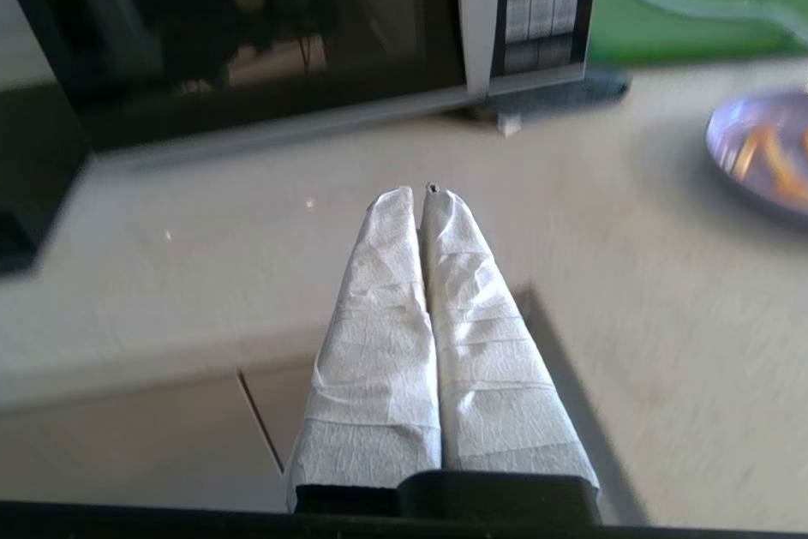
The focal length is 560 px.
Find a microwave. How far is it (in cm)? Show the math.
Position in the image: (266, 32)
Edges: (38, 39), (587, 39)
Apparent size = 587 - 38 = 549 px
Physical size ≈ 48.8 cm
Depth = focal length * physical size / apparent size = 560 * 48.8 / 549 = 49.8 cm
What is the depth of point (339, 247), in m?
0.443
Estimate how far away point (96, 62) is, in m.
0.472
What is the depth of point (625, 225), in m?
0.422
